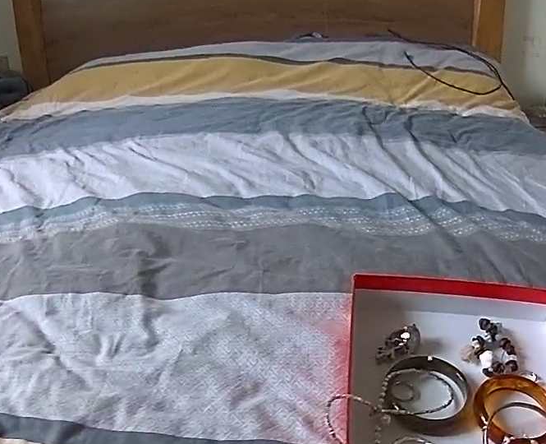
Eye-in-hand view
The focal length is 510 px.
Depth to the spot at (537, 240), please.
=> Roughly 61.9 cm.
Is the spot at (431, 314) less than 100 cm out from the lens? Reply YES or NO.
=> YES.
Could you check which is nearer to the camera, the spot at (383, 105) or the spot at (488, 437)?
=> The spot at (488, 437).
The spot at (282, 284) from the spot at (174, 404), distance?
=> Roughly 18.3 cm.
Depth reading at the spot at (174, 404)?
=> Roughly 37.8 cm.
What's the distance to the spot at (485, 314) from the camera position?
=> Roughly 45.8 cm.
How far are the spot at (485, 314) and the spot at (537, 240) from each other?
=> Roughly 23.0 cm.
